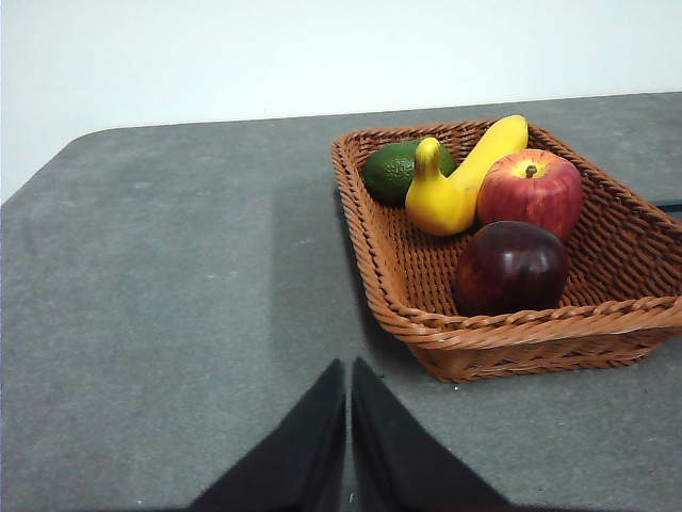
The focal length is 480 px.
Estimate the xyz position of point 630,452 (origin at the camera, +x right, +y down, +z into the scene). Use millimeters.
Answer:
(136, 95, 235)

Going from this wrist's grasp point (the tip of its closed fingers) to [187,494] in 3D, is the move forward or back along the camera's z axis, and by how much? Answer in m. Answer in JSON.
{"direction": "forward", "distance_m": 0.101}

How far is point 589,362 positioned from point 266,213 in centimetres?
29.8

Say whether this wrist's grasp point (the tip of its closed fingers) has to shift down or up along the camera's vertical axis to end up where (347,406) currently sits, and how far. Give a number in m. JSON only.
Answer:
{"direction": "down", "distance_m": 0.051}

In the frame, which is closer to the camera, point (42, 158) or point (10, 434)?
point (10, 434)

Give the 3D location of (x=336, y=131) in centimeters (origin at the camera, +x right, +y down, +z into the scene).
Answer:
(-1.7, -17.0, 65.5)

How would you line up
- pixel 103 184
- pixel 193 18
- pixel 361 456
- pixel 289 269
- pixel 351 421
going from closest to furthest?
pixel 361 456 < pixel 351 421 < pixel 289 269 < pixel 103 184 < pixel 193 18

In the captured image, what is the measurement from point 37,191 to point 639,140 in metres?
0.689

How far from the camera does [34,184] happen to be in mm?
534

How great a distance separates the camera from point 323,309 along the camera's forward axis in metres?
0.334

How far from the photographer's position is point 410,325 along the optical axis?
8.76 inches

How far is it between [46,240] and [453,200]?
0.351m

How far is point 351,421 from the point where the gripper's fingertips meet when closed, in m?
0.142

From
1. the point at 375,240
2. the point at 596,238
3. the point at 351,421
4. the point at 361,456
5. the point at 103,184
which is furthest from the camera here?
the point at 103,184

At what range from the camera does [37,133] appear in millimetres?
670

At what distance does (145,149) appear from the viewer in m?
0.614

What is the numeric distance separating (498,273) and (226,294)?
19.2cm

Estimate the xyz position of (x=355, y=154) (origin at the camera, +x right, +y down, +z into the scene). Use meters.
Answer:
(0.006, -0.095, 0.447)

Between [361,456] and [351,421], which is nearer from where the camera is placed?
[361,456]

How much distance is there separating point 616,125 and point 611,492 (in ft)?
1.811

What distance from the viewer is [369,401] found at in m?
0.097

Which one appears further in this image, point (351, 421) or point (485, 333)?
point (351, 421)

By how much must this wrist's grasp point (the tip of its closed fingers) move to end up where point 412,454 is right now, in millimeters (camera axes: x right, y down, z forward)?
(9, 2, -45)

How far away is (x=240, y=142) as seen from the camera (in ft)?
2.067

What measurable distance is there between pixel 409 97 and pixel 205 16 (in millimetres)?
297

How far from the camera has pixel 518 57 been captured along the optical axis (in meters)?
0.702

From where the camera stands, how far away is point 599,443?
240mm
